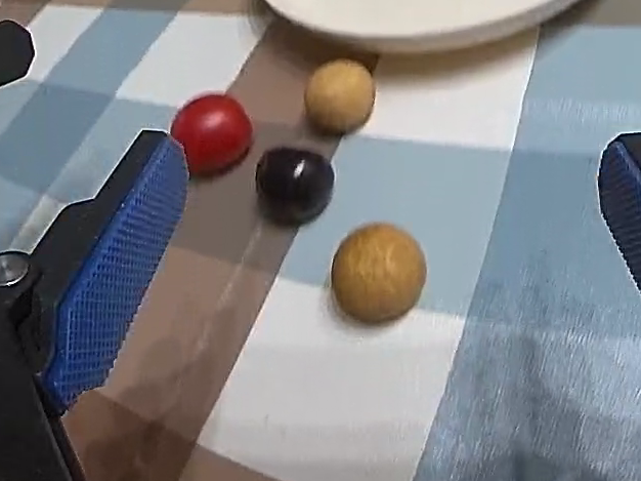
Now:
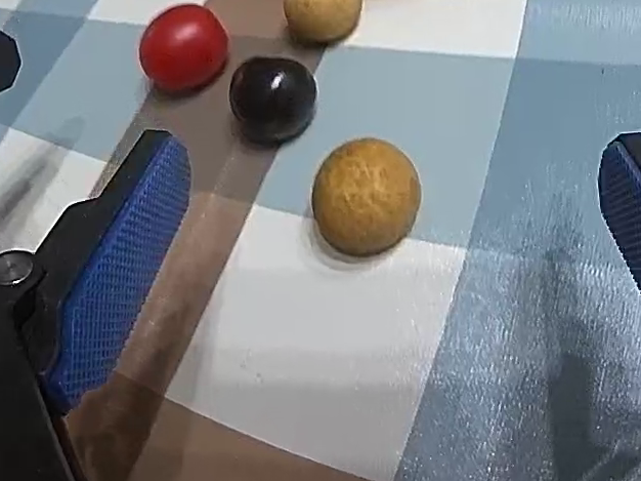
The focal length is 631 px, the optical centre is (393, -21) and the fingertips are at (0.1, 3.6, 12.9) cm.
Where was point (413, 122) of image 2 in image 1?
[419, 207]
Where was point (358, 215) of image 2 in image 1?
[371, 289]
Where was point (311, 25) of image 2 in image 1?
[329, 116]
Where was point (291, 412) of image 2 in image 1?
[306, 456]
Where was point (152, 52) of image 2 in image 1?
[182, 137]
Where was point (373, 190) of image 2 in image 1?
[385, 268]
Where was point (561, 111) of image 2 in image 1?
[553, 196]
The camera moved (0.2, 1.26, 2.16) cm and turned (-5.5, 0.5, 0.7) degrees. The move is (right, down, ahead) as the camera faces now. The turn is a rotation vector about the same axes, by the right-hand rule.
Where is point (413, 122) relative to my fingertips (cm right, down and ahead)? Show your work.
In image 1: (419, 207)
Lens distortion: too large to triangulate
Depth by eye ≈ 17.4 cm
Right of the camera = (x - centre x) * depth / focal length = (413 - 393) * 17.4 / 631 = 0.6 cm
Down from the camera = (y - centre y) * depth / focal length = (122 - (-21)) * 17.4 / 631 = 3.9 cm
Offset = (right, down, depth) - fingertips = (0.6, 3.9, 17.4) - (0.1, 3.6, 12.9) = (0.5, 0.3, 4.5) cm
Between the fingers? no
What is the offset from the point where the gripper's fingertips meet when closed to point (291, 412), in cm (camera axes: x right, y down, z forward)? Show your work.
In image 1: (306, 456)
Lens distortion: too large to triangulate
Depth by eye ≈ 11.9 cm
Right of the camera ≈ -2.4 cm
Down from the camera ≈ 10.0 cm
Offset = (right, down, depth) - fingertips = (-2.4, 10.0, 11.9) - (0.1, 3.6, 12.9) = (-2.5, 6.4, -1.0) cm
Between the fingers? no
